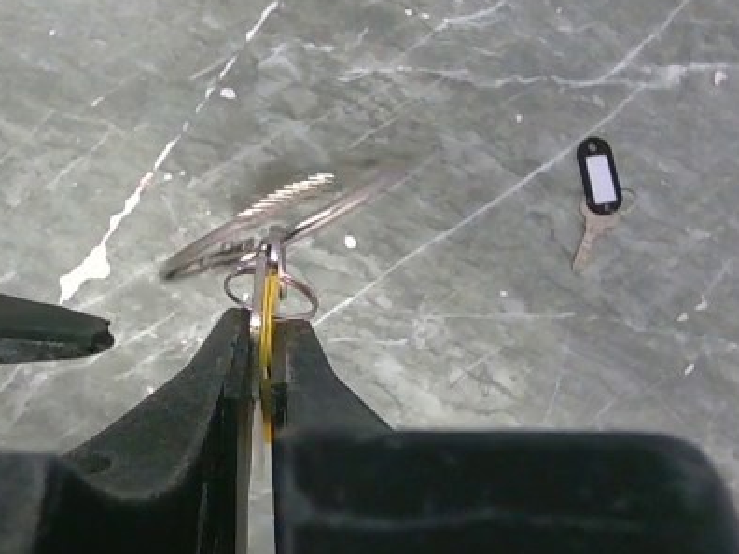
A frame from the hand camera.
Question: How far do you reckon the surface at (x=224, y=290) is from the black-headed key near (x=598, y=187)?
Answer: The distance of the surface at (x=224, y=290) from the black-headed key near (x=598, y=187) is about 0.236 metres.

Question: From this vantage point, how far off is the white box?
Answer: I can't tell, because I don't see any white box.

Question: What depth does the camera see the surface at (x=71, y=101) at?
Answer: The surface at (x=71, y=101) is at a depth of 0.396 metres.

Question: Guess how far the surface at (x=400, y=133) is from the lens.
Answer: From where the picture was taken, the surface at (x=400, y=133) is about 0.439 metres away.

